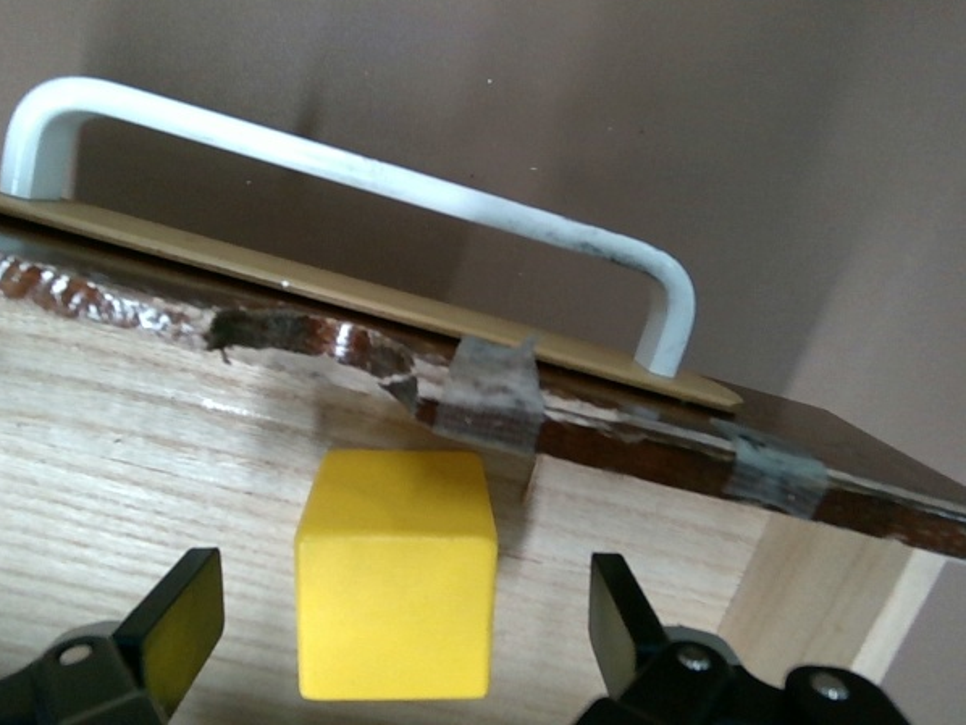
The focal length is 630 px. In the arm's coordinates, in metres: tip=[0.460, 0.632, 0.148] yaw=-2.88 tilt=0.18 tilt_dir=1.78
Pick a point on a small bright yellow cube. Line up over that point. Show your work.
Small bright yellow cube: at (396, 570)
Going straight down, the gripper lands at: (411, 567)
Error right in the picture ≈ -0.003 m
Error up in the picture ≈ 0.010 m
Picture right, in the arm's axes = (cos(yaw), sin(yaw)) = (cos(-2.88), sin(-2.88)) = (-0.966, -0.259)
Picture up, in the arm's axes = (-sin(yaw), cos(yaw)) = (0.259, -0.966)
Move = error right × picture right + error up × picture up = -0.003 × (-0.966, -0.259) + 0.010 × (0.259, -0.966) = (0.005, -0.009) m
Target = tip + move = (0.460, 0.632) + (0.005, -0.009) = (0.465, 0.623) m
Length of the move = √(0.005² + (-0.009)²) = 0.010 m
Lined up to begin with (within 0.02 m)? 0.010 < 0.02, so yes
